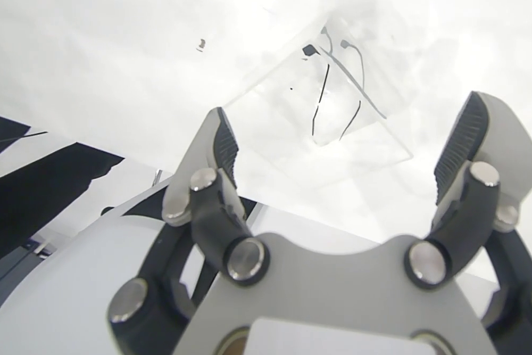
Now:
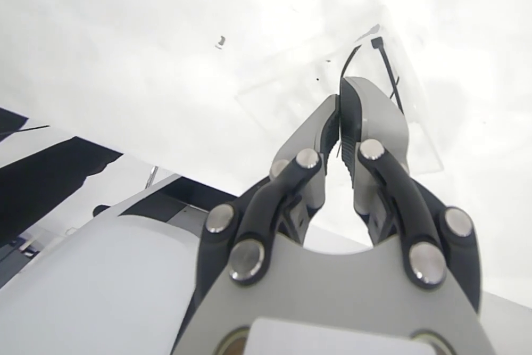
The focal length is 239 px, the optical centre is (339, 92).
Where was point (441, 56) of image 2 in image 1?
[413, 50]
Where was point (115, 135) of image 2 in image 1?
[114, 139]
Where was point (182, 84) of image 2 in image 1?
[170, 87]
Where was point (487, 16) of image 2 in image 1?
[453, 11]
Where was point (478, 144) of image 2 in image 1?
hidden
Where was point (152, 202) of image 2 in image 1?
[155, 202]
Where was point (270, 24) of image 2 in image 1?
[247, 26]
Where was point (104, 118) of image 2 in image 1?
[99, 122]
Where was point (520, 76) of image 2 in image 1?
[490, 67]
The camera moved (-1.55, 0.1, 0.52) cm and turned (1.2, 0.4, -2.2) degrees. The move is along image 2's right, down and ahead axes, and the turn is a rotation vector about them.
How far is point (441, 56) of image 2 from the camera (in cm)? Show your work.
Match in image 1: (413, 50)
Lens distortion: small
With the camera's turn undone = (413, 50) rotated by (-1.2, -0.4, 2.2) degrees = (412, 58)
Disparity in x = 412 - 441 = -29 px
Pixels from centre = 412 - 339 = 73 px
Depth = (focal length × move right - pixels from centre × move ahead) / disparity = (239 × (-1.55) - 73 × 0.52) / (-29) = (-370.45 - 37.96) / (-29) = -408.41 / (-29) = 14.1 cm
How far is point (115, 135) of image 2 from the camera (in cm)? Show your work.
Match in image 1: (114, 139)
Lens distortion: small
With the camera's turn undone = (114, 139) rotated by (-1.2, -0.4, 2.2) degrees = (108, 136)
Disparity in x = 108 - 115 = -7 px, too small to triangulate
Estimated depth ≈ 25.8 cm
